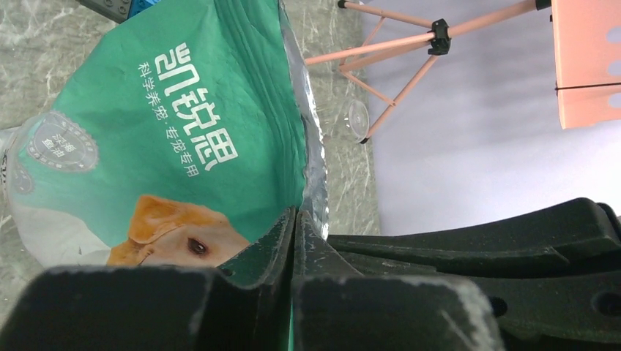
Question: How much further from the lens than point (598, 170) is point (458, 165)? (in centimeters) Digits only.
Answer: 17.3

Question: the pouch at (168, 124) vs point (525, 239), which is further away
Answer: pouch at (168, 124)

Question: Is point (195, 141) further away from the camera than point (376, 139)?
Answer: no

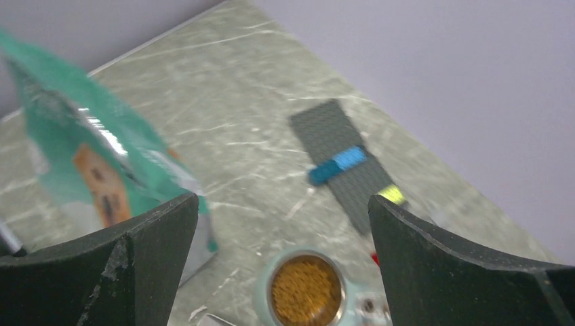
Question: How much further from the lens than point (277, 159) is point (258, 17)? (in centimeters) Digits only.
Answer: 15.5

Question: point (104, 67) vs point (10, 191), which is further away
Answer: point (104, 67)

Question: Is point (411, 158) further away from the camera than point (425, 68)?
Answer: yes

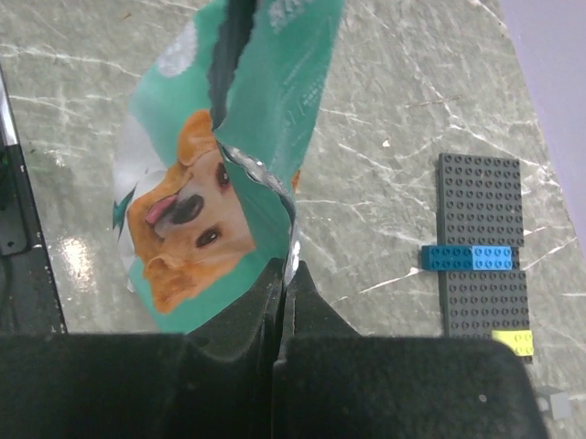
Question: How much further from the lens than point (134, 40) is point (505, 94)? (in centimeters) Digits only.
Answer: 11.8

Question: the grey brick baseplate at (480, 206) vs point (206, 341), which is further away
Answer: grey brick baseplate at (480, 206)

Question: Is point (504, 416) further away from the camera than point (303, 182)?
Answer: no

